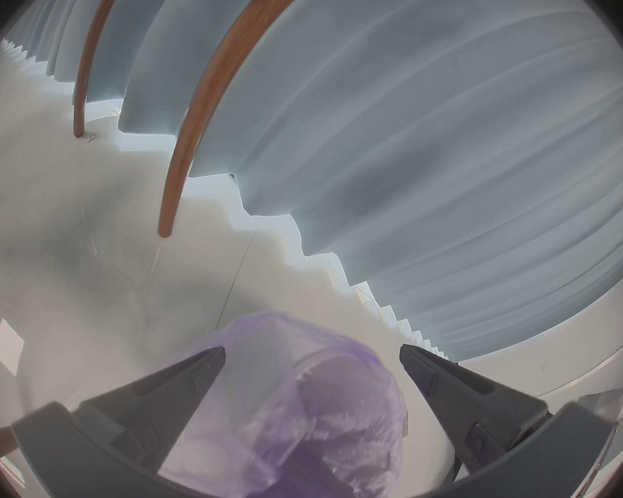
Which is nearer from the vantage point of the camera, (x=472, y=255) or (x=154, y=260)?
(x=154, y=260)

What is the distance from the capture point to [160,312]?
24.5 centimetres

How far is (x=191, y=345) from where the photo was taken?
0.259 metres

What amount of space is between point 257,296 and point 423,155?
46.0cm

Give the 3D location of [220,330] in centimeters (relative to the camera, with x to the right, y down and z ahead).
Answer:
(-16.8, 15.0, 31.0)

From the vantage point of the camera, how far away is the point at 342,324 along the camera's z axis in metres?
0.574

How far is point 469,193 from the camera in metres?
0.385

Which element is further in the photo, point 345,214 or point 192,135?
point 345,214

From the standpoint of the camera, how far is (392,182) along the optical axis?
14.54 inches

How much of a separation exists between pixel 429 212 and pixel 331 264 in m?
0.349

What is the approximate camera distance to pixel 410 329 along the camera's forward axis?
950 millimetres

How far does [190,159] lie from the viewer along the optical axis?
0.611 feet

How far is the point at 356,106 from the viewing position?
253mm

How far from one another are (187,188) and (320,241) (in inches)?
13.91

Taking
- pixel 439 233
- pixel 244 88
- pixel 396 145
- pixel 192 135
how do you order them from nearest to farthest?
1. pixel 192 135
2. pixel 244 88
3. pixel 396 145
4. pixel 439 233

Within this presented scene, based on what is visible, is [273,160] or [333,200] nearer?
[273,160]

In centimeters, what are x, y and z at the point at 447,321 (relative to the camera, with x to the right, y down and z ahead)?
(71.4, 37.3, 81.0)

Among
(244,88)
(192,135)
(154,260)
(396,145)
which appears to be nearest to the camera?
(192,135)

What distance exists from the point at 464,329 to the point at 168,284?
52.01 inches

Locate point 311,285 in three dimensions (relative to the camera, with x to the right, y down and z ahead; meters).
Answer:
(0.000, 0.108, 0.546)

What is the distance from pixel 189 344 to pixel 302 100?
0.469m

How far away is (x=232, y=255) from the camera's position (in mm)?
399

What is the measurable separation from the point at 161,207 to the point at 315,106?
0.304 m
